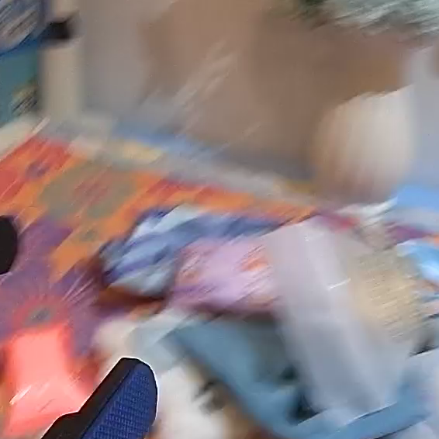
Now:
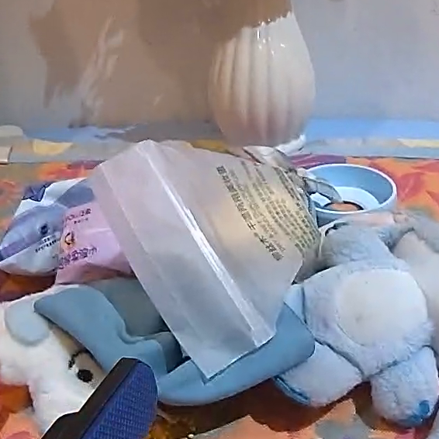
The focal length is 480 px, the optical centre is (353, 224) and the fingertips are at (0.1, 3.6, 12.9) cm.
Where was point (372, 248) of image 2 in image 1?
out of view
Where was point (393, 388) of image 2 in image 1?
out of view
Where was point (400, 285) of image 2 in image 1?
out of view
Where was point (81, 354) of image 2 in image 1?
[211, 388]
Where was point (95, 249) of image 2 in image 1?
[215, 289]
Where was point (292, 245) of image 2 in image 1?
[409, 331]
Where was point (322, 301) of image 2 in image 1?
[421, 377]
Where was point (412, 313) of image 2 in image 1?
out of view
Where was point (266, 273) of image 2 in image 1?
[393, 353]
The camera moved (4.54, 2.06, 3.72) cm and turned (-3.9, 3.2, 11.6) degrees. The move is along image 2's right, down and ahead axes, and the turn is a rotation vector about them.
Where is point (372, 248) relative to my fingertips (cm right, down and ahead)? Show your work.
Same point in image 1: out of view, so can't triangulate
Depth by eye ≈ 20.4 cm
Right of the camera = (x - centre x) × depth / focal length = (372 - 353) × 20.4 / 480 = 0.8 cm
Down from the camera = (y - centre y) × depth / focal length = (248 - 224) × 20.4 / 480 = 1.0 cm
From the fingertips = (right, down, depth) - fingertips = (0.8, 1.0, 20.4) - (0.1, 3.6, 12.9) = (0.7, -2.6, 7.5) cm
Between the fingers? no
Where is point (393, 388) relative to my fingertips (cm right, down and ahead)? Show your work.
Same point in image 1: out of view, so can't triangulate
Depth by eye ≈ 17.1 cm
Right of the camera ≈ 1.5 cm
Down from the camera ≈ 6.1 cm
From the fingertips = (right, down, depth) - fingertips = (1.5, 6.1, 17.1) - (0.1, 3.6, 12.9) = (1.4, 2.5, 4.2) cm
Between the fingers? no
